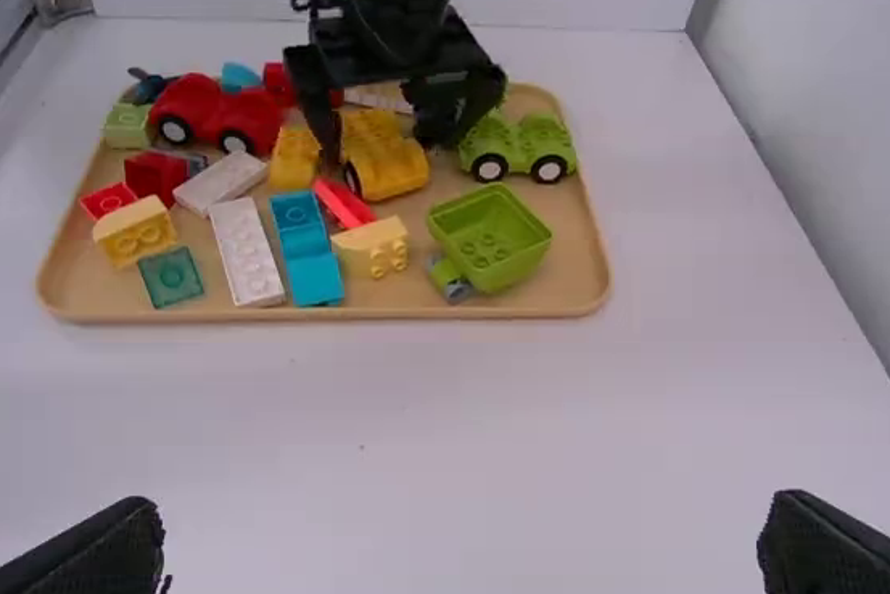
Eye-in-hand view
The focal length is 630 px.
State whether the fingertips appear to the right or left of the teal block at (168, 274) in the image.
Right
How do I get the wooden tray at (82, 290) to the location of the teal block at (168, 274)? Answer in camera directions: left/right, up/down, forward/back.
Right: 5.6 cm, up: 1.1 cm, forward: 0.2 cm
